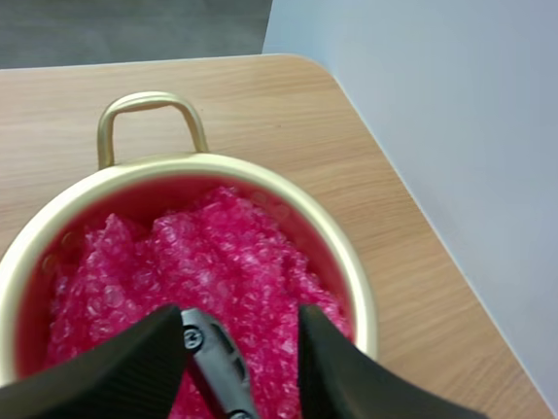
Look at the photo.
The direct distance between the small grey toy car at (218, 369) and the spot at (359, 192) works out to 0.211m.
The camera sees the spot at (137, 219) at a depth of 0.200m.
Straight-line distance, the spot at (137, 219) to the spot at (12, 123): 0.150m.
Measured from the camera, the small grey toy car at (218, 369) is 0.140m away.
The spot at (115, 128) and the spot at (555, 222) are 0.307m apart.
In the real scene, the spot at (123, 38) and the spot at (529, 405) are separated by 1.577m, point to point.
